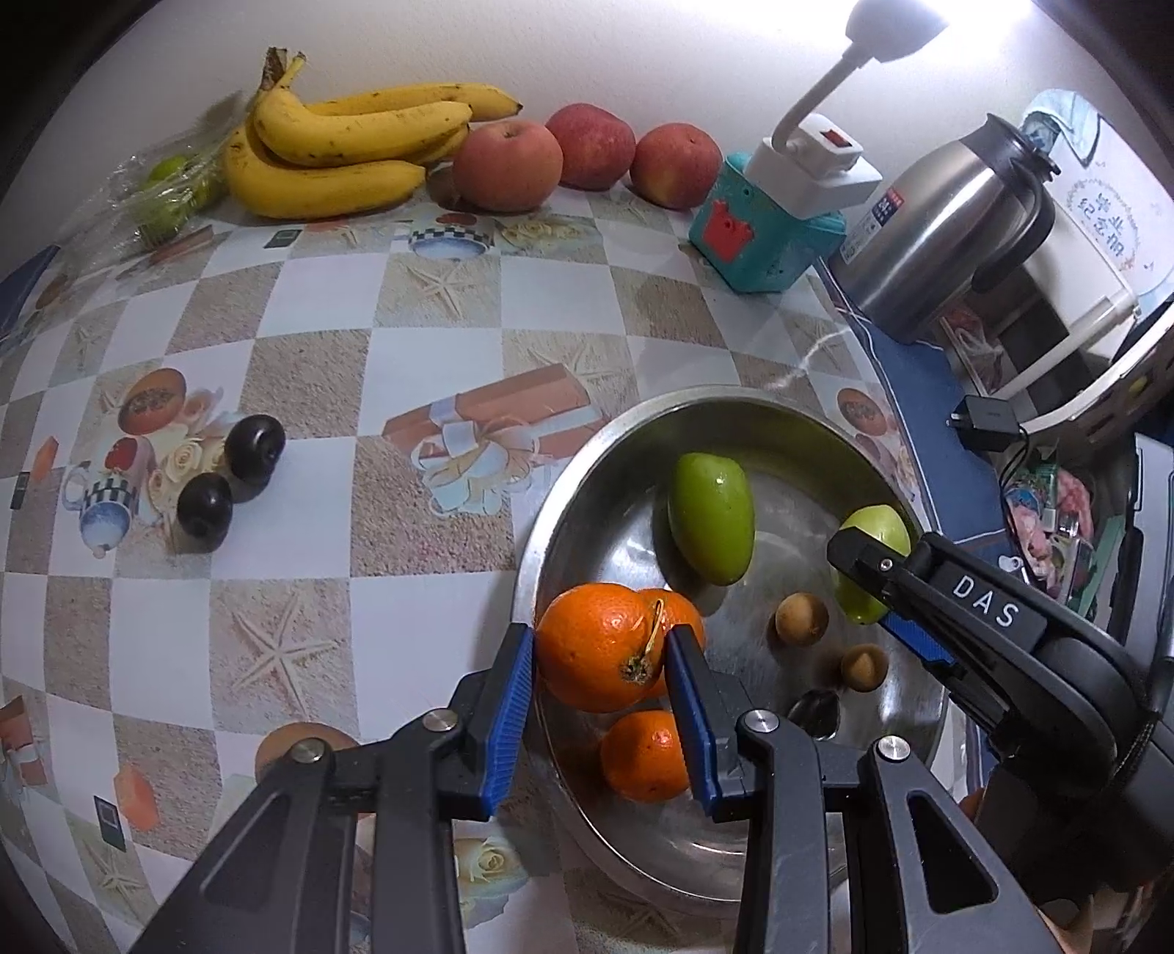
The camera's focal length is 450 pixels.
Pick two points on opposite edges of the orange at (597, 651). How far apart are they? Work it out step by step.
Real span ~ 3.4 cm
Opposite edges: (592, 712), (604, 583)
Span in pixels = sqrt((604 - 592)**2 + (712 - 583)**2) = 130 px
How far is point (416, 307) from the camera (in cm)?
19.9
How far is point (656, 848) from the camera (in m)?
0.133
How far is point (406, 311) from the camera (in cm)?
19.6
